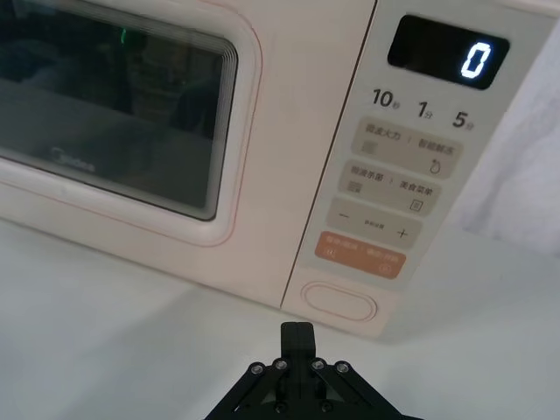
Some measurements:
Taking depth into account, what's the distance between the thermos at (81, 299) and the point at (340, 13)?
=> I can't spot any thermos.
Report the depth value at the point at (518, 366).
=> The point at (518, 366) is at a depth of 30.4 centimetres.
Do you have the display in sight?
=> Yep.
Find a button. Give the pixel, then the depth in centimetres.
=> (339, 303), 25.8 centimetres
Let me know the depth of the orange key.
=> The orange key lies at roughly 23.2 centimetres from the camera.
